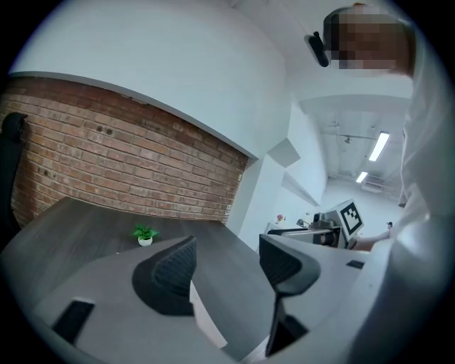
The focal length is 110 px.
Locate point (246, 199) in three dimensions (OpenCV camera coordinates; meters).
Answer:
(0.163, 0.151, 0.926)

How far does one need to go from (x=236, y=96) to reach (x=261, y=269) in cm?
112.5

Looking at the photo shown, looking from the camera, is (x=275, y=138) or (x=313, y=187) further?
(x=313, y=187)

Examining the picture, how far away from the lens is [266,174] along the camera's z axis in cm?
92.7

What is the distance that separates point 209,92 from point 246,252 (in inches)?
40.74

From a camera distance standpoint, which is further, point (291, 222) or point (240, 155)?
point (291, 222)

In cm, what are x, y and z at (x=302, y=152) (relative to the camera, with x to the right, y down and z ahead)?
(78.5, -30.9, 97.4)

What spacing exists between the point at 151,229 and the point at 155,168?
38.2 centimetres

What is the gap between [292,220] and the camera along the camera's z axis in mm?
2203

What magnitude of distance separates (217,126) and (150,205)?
2.253 feet

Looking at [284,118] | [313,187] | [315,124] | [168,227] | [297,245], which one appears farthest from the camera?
[313,187]

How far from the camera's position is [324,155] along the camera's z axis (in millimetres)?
2503

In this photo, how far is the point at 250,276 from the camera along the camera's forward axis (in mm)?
404

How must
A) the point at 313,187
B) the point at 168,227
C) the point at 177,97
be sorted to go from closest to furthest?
the point at 177,97 → the point at 168,227 → the point at 313,187

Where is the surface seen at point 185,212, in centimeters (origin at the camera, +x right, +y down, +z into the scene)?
(-32.2, 23.5, 77.3)

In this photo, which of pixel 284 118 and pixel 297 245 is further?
pixel 284 118

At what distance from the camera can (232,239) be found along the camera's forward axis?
2.347 ft

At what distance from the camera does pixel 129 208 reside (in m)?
0.535

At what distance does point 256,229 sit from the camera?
3.265ft

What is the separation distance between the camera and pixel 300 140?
35.77 inches

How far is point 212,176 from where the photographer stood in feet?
2.799

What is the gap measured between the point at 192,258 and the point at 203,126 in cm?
70.8

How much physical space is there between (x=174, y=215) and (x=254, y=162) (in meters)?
0.800
